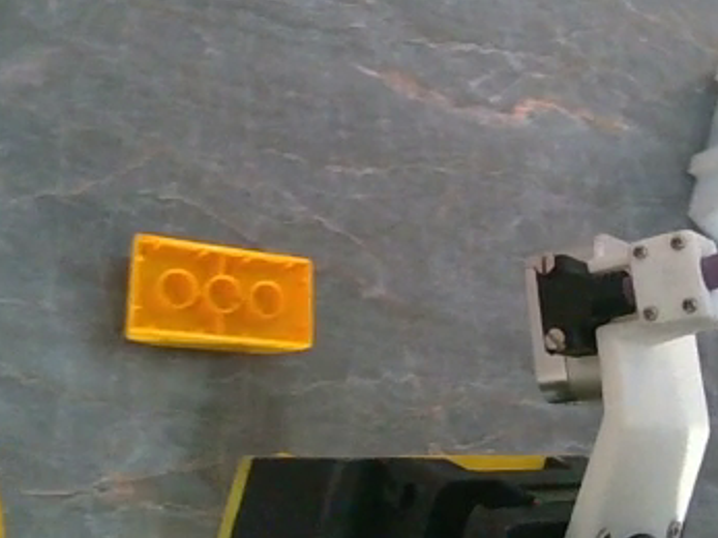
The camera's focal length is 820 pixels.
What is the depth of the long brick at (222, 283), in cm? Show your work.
True span ≈ 3.5 cm
Edges: (218, 350), (225, 247)
Span in the image = sqrt((225 - 218)^2 + (350 - 247)^2) = 103 px
Depth = focal length * true span / span in the image = 820 * 3.5 / 103 = 27.9 cm
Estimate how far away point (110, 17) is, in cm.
30.7
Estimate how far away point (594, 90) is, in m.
0.462
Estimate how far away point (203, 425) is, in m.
0.275
